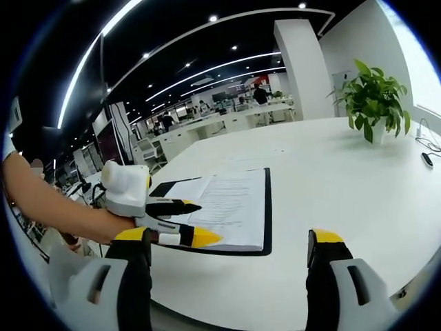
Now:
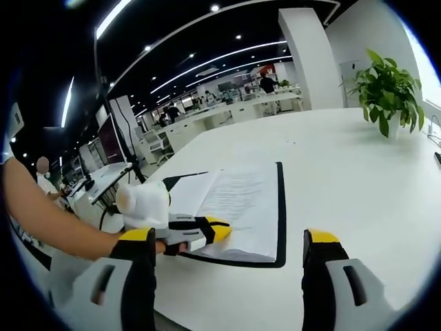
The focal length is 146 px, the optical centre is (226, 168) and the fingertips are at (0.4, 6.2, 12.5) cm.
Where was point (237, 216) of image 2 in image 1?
[227, 215]
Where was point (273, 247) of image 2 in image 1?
[260, 239]
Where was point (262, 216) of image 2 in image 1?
[251, 214]
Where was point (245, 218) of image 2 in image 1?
[235, 216]
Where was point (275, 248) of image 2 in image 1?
[262, 239]
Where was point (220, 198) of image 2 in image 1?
[212, 200]
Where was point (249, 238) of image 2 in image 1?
[238, 232]
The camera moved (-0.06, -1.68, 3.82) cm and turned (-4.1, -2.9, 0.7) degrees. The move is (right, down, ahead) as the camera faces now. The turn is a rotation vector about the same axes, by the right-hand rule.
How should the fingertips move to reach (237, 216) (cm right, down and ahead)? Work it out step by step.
Same point in image 1: (227, 215)
Lens distortion: too large to triangulate
Depth ≈ 28.7 cm
Right of the camera ≈ 2.3 cm
Down from the camera ≈ 9.9 cm
From the fingertips = (right, down, depth) − fingertips = (2.3, 9.9, 28.7) − (0.4, 6.2, 12.5) = (1.9, 3.7, 16.2) cm
Would closing now pinch that exact spot? no
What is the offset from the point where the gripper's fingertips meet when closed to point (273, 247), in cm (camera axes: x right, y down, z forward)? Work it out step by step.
Same point in image 1: (260, 239)
Lens distortion: too large to triangulate
Depth ≈ 19.9 cm
Right of the camera ≈ 7.6 cm
Down from the camera ≈ 12.5 cm
From the fingertips = (right, down, depth) − fingertips = (7.6, 12.5, 19.9) − (0.4, 6.2, 12.5) = (7.2, 6.3, 7.4) cm
Would closing now pinch that exact spot? no
